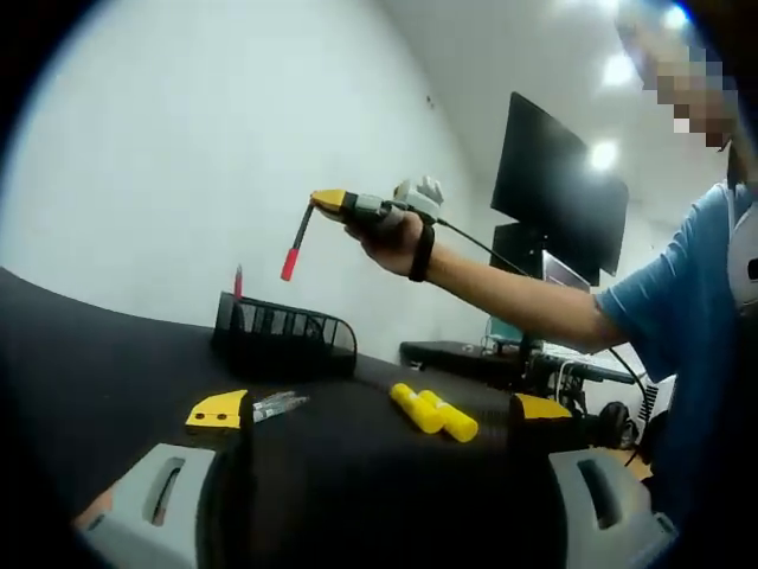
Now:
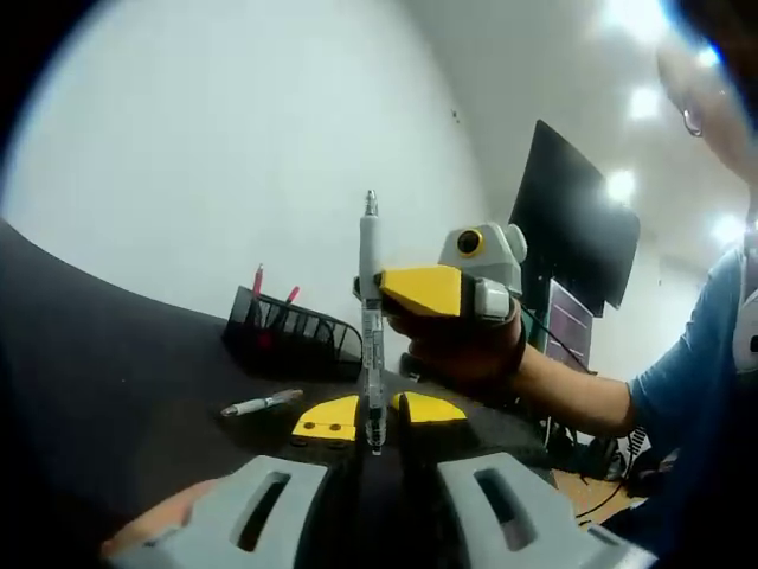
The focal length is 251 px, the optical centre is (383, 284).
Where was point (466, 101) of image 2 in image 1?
[438, 86]
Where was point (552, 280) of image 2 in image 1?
[544, 252]
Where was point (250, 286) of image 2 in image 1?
[232, 290]
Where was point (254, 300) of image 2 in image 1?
[236, 304]
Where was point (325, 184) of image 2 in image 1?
[302, 181]
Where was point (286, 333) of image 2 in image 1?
[274, 335]
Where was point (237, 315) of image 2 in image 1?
[222, 322]
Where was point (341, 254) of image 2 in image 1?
[326, 250]
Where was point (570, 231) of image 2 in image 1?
[556, 202]
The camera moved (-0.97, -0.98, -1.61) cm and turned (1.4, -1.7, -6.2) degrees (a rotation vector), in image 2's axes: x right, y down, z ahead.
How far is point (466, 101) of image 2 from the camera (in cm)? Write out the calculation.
In image 1: (438, 86)
Lens distortion: too large to triangulate
Depth ≈ 137.4 cm
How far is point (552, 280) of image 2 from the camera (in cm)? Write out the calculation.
In image 1: (544, 252)
Lens distortion: too large to triangulate
Depth ≈ 52.8 cm
